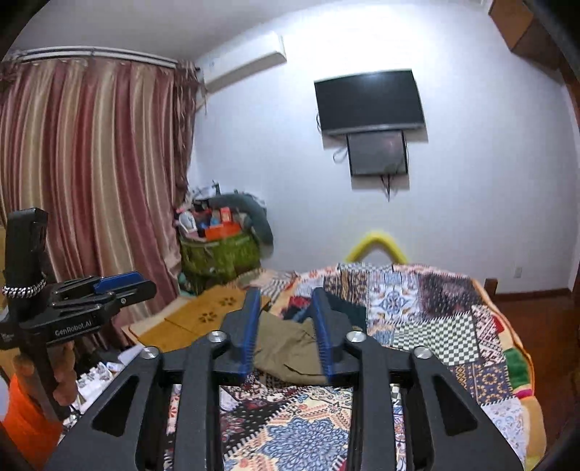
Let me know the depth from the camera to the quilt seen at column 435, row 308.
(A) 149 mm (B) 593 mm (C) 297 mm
B
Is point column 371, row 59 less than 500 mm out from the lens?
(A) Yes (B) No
B
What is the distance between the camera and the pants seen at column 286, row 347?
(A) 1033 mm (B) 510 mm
B
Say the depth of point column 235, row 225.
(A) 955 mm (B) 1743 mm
B
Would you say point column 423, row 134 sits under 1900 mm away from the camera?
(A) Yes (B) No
A
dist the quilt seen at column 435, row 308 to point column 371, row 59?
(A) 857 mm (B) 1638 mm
B
